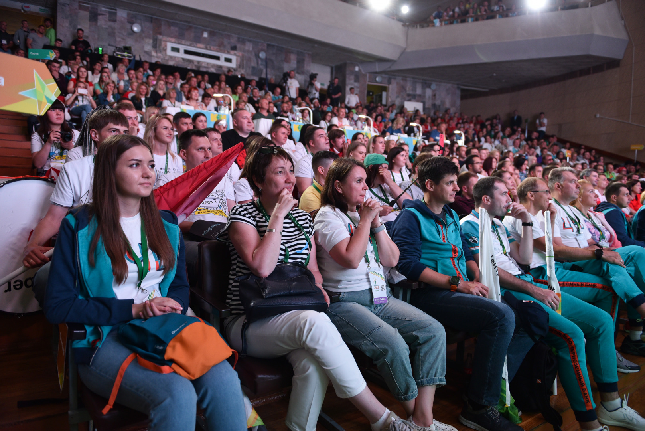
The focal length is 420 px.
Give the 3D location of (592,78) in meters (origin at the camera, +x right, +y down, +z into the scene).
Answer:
(8.74, -4.44, 13.45)

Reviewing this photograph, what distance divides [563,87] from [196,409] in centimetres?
1662

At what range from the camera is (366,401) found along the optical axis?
4.91 ft

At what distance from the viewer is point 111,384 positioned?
46.3 inches

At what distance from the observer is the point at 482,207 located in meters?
2.53

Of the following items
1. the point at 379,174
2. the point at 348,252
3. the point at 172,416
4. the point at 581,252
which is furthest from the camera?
the point at 379,174

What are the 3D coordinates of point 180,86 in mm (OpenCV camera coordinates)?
(-3236, -2941, 9438)

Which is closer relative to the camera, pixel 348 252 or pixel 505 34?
pixel 348 252

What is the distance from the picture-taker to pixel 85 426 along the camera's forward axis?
1697mm

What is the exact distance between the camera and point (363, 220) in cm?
181

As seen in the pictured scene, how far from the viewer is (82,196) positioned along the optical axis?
6.23ft

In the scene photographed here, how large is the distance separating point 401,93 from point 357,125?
22.8ft

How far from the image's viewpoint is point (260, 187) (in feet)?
5.88

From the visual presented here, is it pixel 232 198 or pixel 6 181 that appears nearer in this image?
pixel 6 181

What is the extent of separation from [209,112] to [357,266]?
4.67m

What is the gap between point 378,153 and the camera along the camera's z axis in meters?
5.10

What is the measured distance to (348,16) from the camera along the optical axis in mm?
12312

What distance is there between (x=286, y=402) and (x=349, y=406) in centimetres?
30

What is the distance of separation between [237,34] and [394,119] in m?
5.30

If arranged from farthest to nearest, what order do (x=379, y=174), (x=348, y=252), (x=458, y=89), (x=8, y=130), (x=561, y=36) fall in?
(x=458, y=89) → (x=561, y=36) → (x=8, y=130) → (x=379, y=174) → (x=348, y=252)

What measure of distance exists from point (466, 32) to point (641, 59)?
4944 millimetres

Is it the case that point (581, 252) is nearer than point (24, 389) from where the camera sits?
No

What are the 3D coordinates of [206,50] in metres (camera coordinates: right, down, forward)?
(-3.35, -4.78, 12.02)
